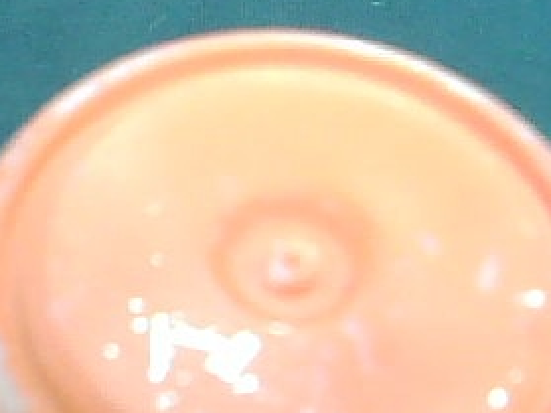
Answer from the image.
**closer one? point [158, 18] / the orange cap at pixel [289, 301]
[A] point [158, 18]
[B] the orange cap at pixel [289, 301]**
B

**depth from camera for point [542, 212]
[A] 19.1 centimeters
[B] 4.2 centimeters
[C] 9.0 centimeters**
C

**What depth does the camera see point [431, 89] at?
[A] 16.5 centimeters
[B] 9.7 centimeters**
B

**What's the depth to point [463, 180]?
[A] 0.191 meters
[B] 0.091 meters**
B

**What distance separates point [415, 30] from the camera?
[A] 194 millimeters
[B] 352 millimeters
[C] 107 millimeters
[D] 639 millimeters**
D

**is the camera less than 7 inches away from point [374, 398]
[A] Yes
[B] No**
A

